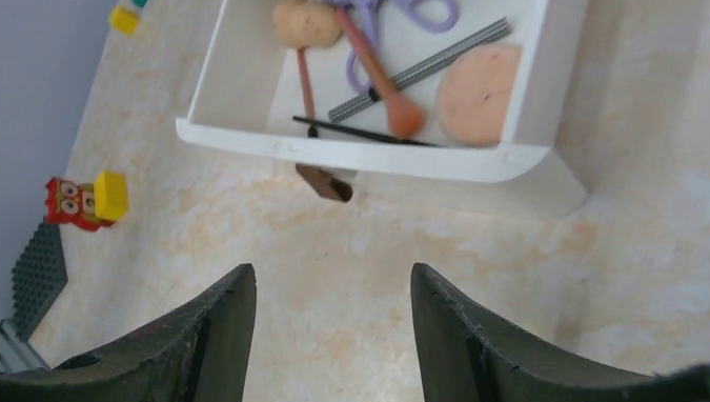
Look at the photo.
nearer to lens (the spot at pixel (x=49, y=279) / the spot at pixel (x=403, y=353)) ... the spot at pixel (x=403, y=353)
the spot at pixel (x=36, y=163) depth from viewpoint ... 66.2 cm
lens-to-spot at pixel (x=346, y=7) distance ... 33.4 cm
